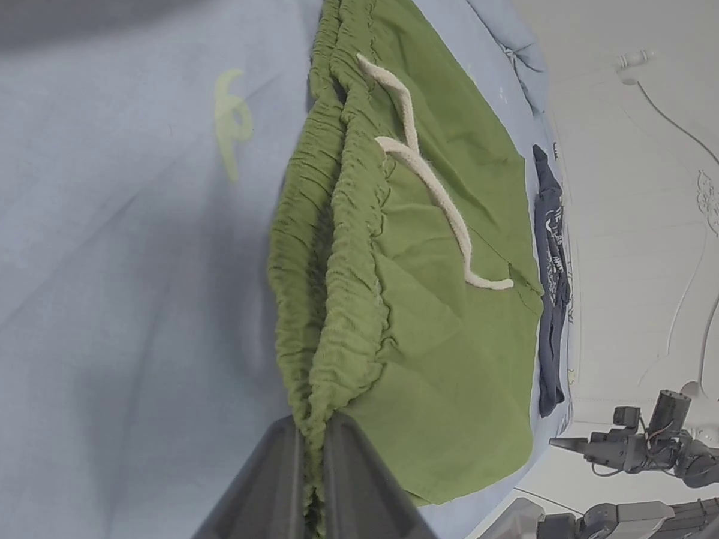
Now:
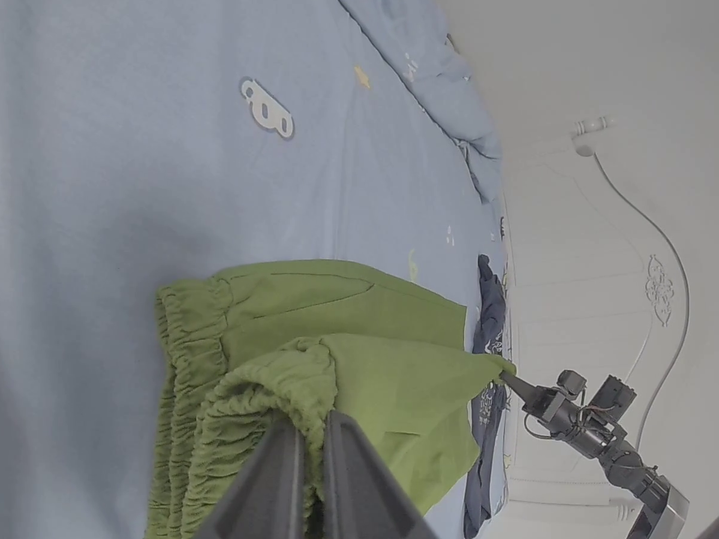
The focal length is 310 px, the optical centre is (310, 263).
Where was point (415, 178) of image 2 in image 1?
[467, 33]
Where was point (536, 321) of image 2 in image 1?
[593, 235]
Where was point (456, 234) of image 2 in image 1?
[508, 102]
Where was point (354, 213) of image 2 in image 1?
[423, 10]
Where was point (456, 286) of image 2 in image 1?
[512, 137]
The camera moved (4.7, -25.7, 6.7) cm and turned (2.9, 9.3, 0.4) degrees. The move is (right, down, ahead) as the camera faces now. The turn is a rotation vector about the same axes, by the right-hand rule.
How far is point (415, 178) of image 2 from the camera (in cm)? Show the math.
Match in image 1: (467, 33)
Lens distortion: too large to triangulate
Depth ≈ 41.5 cm
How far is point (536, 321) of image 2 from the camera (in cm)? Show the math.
Match in image 1: (593, 235)
Lens distortion: too large to triangulate
Depth ≈ 91.7 cm
